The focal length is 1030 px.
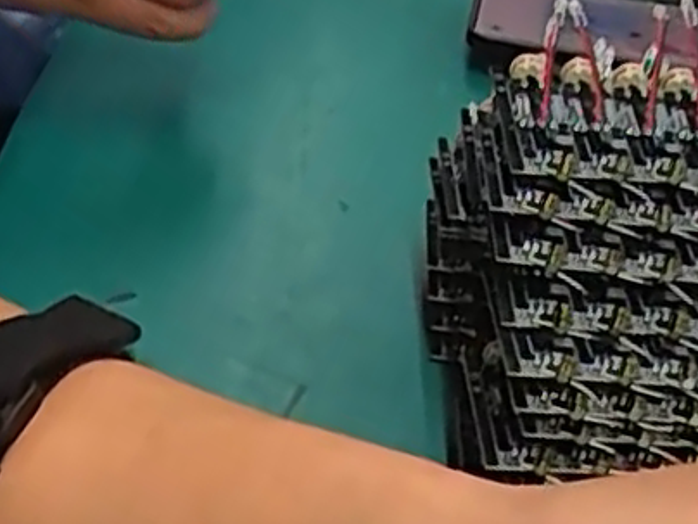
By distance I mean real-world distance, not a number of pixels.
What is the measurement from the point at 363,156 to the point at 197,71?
0.092 metres

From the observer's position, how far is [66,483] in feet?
0.623

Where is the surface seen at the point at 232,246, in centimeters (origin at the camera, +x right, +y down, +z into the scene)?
(-4.8, -0.7, 42.6)

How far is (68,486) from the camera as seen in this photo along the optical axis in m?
0.190

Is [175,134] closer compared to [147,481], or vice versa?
[147,481]

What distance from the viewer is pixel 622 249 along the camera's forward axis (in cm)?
27.6

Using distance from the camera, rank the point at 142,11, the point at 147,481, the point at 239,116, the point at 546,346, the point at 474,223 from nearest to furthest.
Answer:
the point at 147,481
the point at 546,346
the point at 474,223
the point at 142,11
the point at 239,116

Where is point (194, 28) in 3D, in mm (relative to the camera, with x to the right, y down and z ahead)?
(-61, -92, 406)

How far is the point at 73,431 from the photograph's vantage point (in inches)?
7.66

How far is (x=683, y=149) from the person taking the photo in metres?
0.290

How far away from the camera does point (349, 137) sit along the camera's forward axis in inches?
17.00

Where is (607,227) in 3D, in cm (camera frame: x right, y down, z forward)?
(6.9, -0.9, 27.5)

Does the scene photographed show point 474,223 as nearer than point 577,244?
No

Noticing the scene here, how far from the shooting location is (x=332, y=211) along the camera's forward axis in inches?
15.89

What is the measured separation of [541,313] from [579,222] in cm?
2.7

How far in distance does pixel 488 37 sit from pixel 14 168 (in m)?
0.232

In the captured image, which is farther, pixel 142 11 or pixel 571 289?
pixel 142 11

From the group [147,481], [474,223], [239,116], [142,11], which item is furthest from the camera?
[239,116]

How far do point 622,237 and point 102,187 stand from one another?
0.250 m

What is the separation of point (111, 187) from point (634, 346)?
0.257 metres

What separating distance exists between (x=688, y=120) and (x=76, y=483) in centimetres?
20.1

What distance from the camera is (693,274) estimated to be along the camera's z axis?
27.6 cm

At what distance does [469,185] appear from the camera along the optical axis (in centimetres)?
31.7
